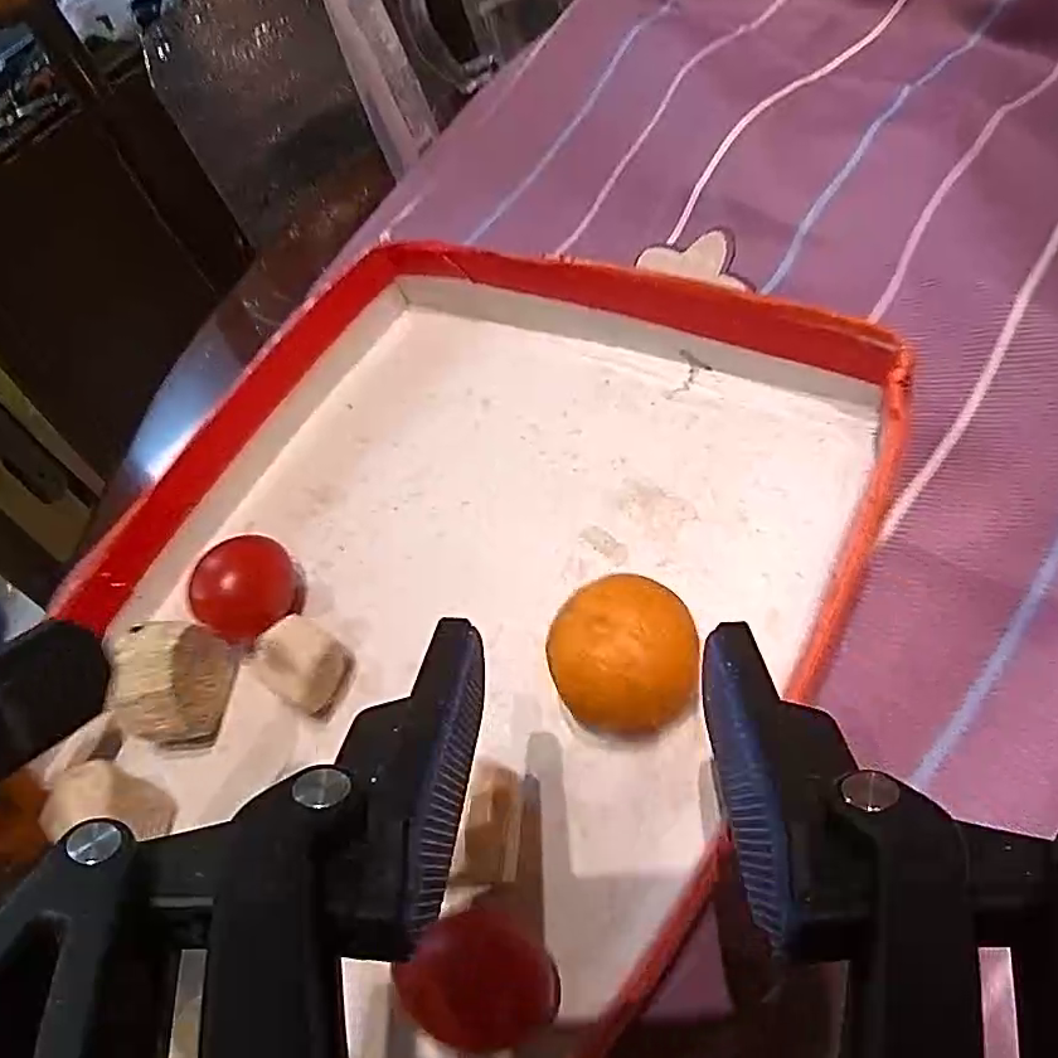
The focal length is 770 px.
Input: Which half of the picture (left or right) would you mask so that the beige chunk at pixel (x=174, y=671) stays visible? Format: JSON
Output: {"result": "right"}
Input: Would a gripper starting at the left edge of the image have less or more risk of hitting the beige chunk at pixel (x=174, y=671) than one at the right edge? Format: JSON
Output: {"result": "more"}
